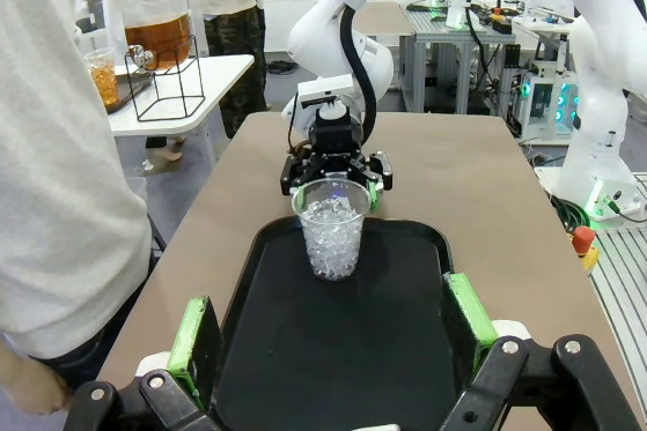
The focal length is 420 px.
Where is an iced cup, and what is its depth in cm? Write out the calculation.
Position in the image: (330, 206)
Endpoints: (324, 179), (353, 271)
Span in the image = √((353 − 324)² + (271 − 179)²) = 96 px
Physical span ≈ 12.1 cm
Depth = focal length × physical span ÷ span in the image = 420 × 12.1 ÷ 96 = 52.9 cm
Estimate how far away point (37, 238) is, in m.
0.385
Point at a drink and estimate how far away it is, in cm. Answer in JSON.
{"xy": [168, 43], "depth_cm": 85.7}
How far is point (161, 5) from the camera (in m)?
0.818
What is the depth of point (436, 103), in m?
2.894
